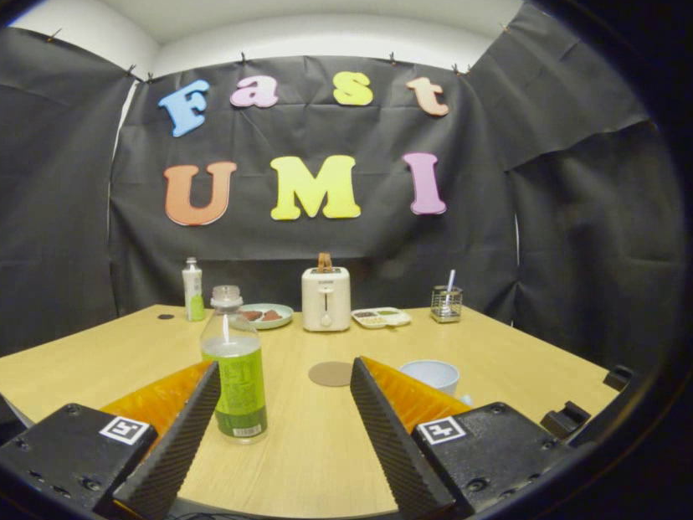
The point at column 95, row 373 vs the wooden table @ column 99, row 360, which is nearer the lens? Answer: point at column 95, row 373
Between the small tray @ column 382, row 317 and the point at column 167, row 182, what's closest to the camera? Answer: small tray @ column 382, row 317
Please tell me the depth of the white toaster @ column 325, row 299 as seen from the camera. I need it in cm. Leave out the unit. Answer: 65.3
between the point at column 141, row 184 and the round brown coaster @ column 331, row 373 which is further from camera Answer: point at column 141, row 184
